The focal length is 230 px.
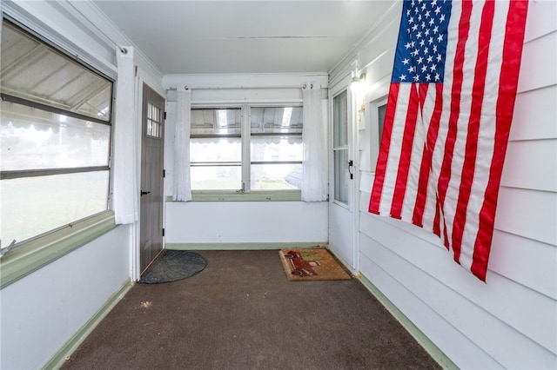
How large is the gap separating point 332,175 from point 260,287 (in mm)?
1860

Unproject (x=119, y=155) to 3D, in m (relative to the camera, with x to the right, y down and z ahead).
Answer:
(-1.49, -0.27, 2.16)

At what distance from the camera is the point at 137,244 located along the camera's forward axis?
2.57 m

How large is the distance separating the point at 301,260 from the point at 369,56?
8.30 ft

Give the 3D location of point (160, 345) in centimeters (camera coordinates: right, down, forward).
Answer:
(-86, 117, 167)

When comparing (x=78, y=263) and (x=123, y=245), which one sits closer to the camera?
(x=78, y=263)

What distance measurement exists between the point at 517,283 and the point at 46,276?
8.68 feet

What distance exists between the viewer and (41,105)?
4.98 feet

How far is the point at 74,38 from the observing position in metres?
1.70

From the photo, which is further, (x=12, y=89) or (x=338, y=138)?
(x=338, y=138)

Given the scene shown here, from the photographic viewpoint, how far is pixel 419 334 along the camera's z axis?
1.71m

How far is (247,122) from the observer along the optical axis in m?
3.55

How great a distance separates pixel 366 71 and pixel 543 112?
1696 millimetres

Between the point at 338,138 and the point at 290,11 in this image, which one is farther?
the point at 338,138

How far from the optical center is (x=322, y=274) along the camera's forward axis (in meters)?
2.71

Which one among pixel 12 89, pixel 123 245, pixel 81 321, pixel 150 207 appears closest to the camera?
pixel 12 89

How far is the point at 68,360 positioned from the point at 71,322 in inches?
9.1

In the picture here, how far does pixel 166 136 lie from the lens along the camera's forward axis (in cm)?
349

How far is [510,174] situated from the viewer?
3.67 feet

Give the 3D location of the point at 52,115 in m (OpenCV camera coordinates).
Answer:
(-1.58, -0.49, 1.61)

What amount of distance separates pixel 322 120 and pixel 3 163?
10.3 feet

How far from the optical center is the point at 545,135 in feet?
3.27

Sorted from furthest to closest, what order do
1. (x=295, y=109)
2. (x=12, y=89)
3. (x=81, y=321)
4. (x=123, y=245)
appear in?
(x=295, y=109), (x=123, y=245), (x=81, y=321), (x=12, y=89)
